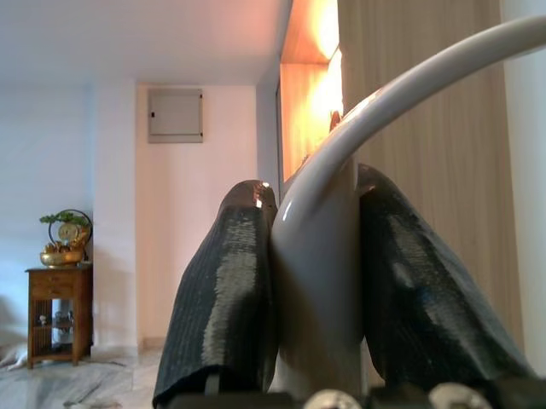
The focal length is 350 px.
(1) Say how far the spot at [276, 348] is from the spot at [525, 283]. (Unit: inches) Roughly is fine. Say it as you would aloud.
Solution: Forty-one inches
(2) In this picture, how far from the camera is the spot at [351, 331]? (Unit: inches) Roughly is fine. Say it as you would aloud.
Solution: Three inches
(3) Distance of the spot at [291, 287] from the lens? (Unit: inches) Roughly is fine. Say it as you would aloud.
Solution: Three inches
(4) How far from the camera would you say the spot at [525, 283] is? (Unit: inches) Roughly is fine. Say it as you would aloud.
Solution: Thirty-four inches
